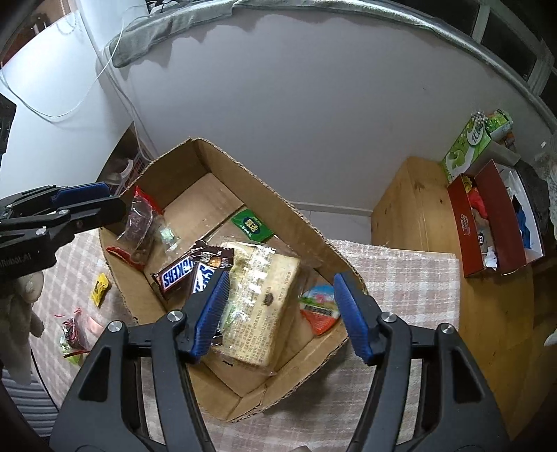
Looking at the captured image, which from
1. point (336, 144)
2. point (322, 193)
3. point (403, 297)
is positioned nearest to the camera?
point (403, 297)

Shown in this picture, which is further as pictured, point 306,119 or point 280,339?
point 306,119

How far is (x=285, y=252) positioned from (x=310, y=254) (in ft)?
0.11

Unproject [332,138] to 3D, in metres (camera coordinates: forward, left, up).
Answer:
(0.610, -0.161, 0.250)

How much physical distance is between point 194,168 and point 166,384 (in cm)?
25.9

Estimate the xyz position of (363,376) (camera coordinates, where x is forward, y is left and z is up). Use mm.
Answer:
(167, -88, -164)

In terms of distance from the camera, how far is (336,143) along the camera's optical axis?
625 mm

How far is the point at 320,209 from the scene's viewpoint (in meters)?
0.99

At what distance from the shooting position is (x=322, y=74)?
42.1cm

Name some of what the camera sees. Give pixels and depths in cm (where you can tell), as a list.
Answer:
- large clear-wrapped biscuit pack [264, 299]
- dark snack bag [137, 222]: 20.3 cm
- wooden cabinet [417, 205]: 53.7 cm
- red box [487, 222]
- green tissue box [468, 146]
- open cardboard box [296, 222]: 18.8 cm

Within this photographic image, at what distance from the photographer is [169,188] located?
0.818 feet

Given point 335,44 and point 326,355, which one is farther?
point 335,44

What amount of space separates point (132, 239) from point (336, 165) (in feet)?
2.20

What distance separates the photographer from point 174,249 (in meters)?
0.23

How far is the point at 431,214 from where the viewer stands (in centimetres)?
50.6

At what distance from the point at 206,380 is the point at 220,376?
0.082 ft

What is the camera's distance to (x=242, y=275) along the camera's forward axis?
0.17 metres

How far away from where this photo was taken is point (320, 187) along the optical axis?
2.797 feet
